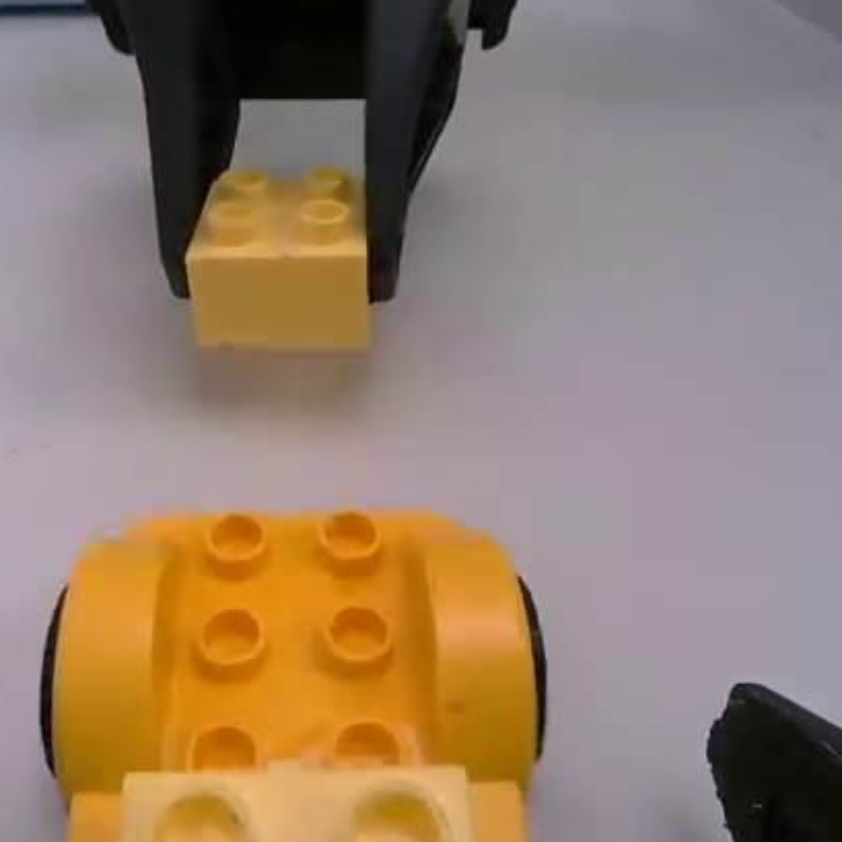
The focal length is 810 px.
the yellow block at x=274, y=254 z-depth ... 13.9 cm
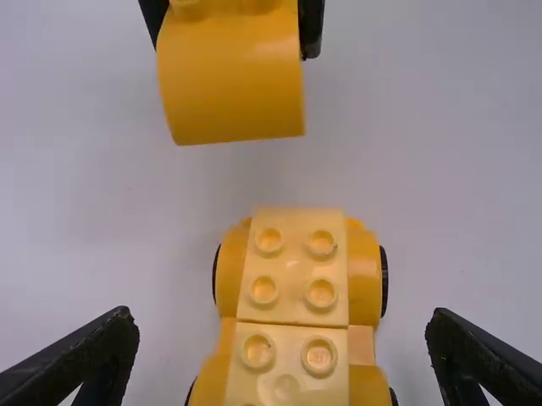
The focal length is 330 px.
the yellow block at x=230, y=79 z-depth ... 7.3 cm
